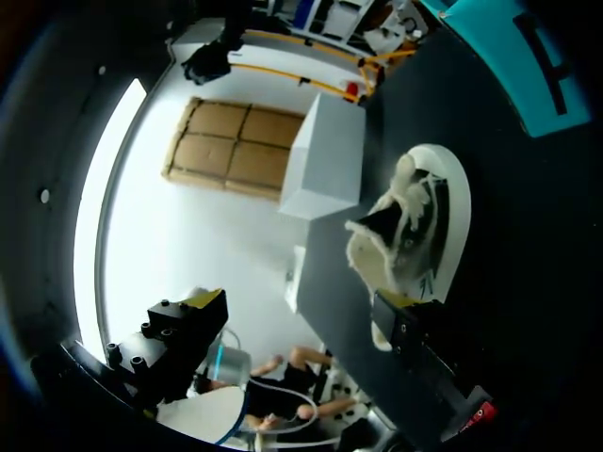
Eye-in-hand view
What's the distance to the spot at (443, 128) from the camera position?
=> 21.3 centimeters
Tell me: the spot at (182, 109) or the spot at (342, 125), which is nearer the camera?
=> The spot at (342, 125)
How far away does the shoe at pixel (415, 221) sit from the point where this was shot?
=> 16.6 centimeters
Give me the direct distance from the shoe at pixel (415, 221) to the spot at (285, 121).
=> 165.4 centimeters
